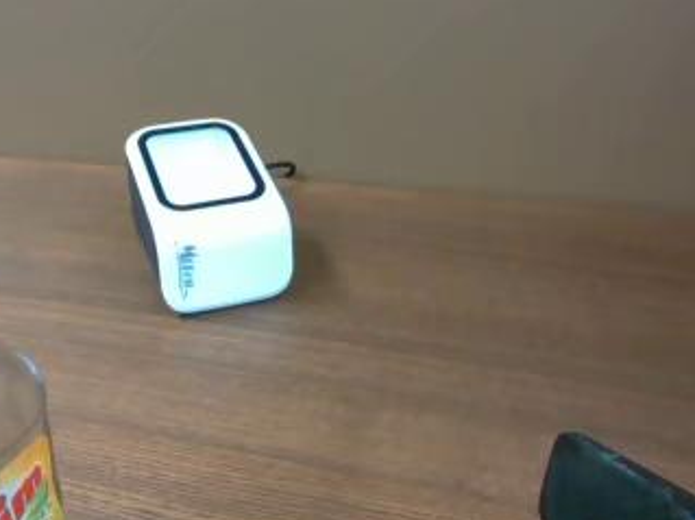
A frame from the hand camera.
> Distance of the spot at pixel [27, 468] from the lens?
194 millimetres
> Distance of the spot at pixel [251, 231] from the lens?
441 millimetres
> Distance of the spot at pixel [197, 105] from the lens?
616 millimetres
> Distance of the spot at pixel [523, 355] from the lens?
442 millimetres
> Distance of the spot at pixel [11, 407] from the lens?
186 millimetres
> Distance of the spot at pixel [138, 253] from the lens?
508 millimetres
